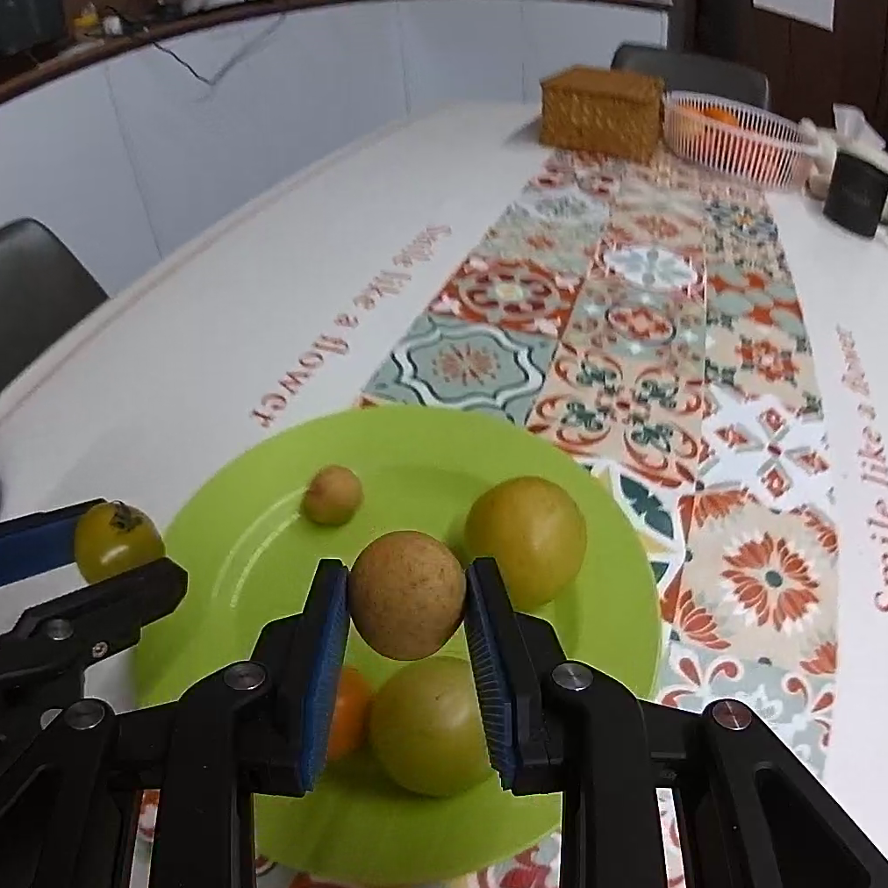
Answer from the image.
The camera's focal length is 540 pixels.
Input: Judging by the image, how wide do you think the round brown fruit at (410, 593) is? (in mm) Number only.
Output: 24
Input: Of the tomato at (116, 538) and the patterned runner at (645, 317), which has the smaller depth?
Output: tomato
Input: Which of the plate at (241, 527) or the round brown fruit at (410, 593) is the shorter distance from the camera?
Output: round brown fruit
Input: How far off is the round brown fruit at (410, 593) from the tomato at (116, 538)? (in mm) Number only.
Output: 89
